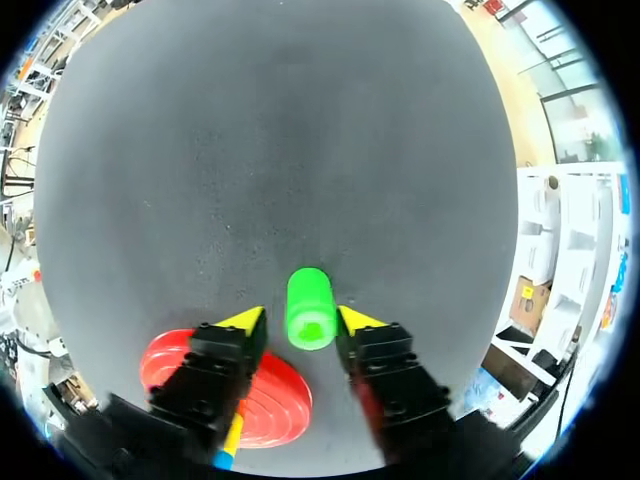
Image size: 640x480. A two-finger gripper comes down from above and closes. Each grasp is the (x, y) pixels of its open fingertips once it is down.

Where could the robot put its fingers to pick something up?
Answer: [[269, 304], [350, 294]]

